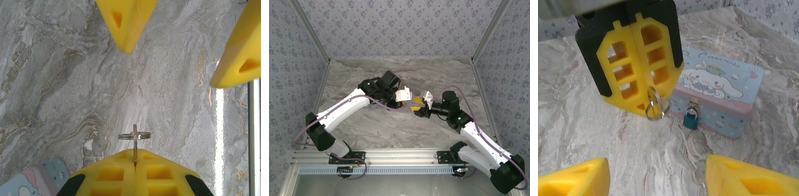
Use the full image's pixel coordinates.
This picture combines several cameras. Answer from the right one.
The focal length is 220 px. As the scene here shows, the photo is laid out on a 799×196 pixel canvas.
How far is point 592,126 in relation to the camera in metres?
0.41

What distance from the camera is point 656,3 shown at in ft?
0.34

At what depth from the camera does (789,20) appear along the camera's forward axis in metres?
0.66

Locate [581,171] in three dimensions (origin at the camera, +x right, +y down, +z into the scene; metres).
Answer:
(-0.031, 0.026, 0.079)

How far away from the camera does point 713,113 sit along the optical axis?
370 millimetres

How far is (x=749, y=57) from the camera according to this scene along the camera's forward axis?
57.6 centimetres

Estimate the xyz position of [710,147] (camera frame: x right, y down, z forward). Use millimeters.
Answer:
(70, 82, 383)

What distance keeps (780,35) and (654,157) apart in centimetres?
54.4

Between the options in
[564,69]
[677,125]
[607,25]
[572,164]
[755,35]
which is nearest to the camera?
[607,25]

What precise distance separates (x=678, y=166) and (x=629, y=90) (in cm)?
25.8

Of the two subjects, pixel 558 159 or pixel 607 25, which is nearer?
pixel 607 25

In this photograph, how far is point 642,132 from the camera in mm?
398

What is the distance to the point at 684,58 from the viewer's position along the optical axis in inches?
17.10

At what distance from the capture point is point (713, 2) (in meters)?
0.86

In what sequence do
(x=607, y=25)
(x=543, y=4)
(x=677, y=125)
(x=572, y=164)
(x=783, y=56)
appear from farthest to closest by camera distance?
(x=783, y=56), (x=677, y=125), (x=572, y=164), (x=607, y=25), (x=543, y=4)

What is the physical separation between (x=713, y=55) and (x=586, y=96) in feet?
0.91

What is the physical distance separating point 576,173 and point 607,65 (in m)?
0.05

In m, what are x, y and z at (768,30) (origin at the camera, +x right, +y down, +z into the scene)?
(0.306, -0.207, 0.682)

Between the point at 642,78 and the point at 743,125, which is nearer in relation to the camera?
the point at 642,78

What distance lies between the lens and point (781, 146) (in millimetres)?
388

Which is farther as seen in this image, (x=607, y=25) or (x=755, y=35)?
(x=755, y=35)

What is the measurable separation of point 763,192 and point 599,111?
0.39 m

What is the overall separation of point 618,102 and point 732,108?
258 millimetres
